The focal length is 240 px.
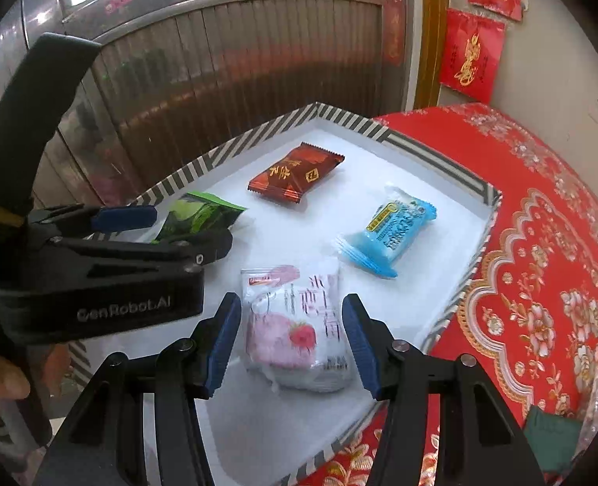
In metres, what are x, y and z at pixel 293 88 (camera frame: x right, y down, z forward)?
(-0.008, -0.317, 0.423)

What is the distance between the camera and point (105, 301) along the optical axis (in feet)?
0.19

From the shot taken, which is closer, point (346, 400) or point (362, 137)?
point (346, 400)

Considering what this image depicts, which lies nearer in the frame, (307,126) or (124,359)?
(124,359)

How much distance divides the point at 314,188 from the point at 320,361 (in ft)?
0.48

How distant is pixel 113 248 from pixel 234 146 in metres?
0.17

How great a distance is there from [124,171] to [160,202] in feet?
0.90

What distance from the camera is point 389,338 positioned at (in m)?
0.08

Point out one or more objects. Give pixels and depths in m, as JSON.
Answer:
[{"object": "pink-and-white strawberry snack packet", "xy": [298, 331], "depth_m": 0.121}]

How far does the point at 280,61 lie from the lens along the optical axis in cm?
36.6

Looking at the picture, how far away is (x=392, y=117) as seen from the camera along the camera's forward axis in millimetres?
301

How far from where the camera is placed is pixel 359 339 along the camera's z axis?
0.09 metres

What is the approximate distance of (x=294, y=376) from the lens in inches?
4.35

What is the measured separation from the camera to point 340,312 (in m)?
0.14

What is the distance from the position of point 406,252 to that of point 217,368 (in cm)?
14.5

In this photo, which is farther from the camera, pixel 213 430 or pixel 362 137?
pixel 362 137

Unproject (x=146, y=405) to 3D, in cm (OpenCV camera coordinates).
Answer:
(-9.9, 10.7, 10.7)

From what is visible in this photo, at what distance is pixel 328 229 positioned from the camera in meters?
0.18
